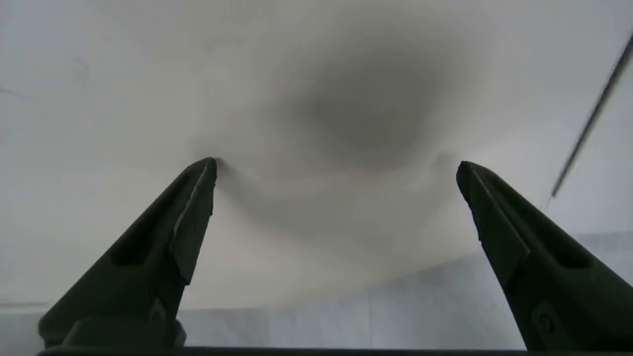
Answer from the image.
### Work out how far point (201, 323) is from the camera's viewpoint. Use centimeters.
83.4 cm

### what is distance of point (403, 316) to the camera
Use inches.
23.8 in

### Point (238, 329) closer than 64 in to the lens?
yep

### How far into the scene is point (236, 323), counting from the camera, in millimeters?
782 mm

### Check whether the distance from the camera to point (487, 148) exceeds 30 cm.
nope

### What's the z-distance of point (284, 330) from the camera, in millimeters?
715 mm

